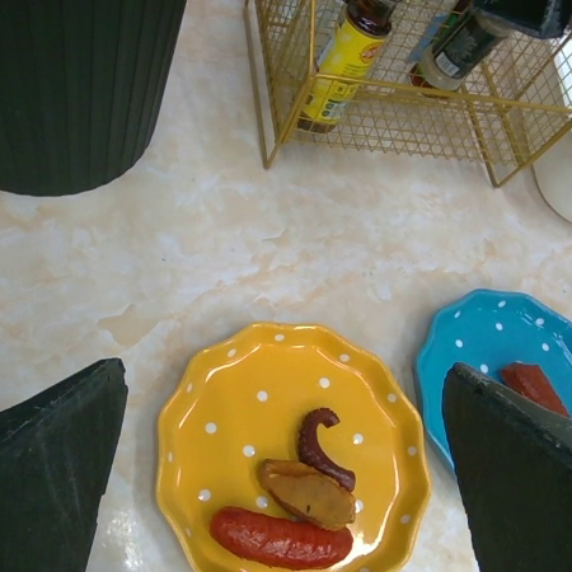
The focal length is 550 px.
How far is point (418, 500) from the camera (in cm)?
38.6
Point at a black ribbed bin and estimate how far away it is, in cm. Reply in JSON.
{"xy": [32, 76], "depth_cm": 30.7}
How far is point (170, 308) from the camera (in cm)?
41.6
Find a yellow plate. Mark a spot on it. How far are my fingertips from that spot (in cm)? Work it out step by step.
Where the fingertips would meet: pixel (278, 376), depth ≈ 14.9 cm
Yellow plate: pixel (286, 369), depth ≈ 41.2 cm
Ahead = object depth − fingertip depth = 41.2 − 14.9 = 26.3 cm
Right of the fingertips ≈ 0.6 cm
Down from the fingertips ≈ 2.9 cm
Distance = √(ahead² + right² + down²) = √(26.3² + 0.6² + 2.9²) = 26.5 cm
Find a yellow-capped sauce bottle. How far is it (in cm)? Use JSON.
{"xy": [346, 60], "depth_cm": 40.8}
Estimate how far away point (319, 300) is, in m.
0.456
